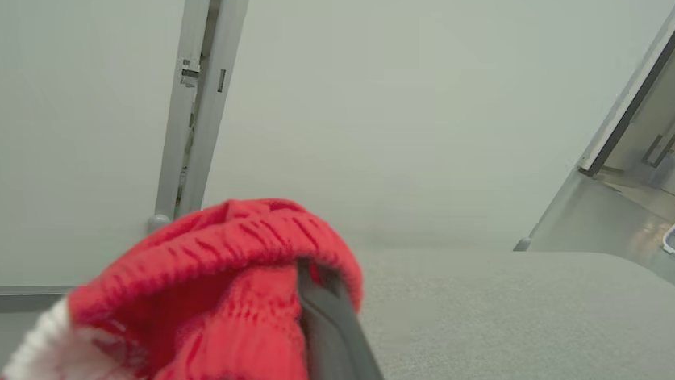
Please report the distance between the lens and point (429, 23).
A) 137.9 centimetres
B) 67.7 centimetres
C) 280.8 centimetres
B)
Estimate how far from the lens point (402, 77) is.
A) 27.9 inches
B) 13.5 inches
A)
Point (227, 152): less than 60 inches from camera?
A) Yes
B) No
A)
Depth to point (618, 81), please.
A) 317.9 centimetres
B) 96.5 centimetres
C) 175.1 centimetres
B)
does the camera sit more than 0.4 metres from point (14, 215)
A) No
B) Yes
B)
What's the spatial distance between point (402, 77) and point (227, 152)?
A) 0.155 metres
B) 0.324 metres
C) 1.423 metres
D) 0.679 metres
B)
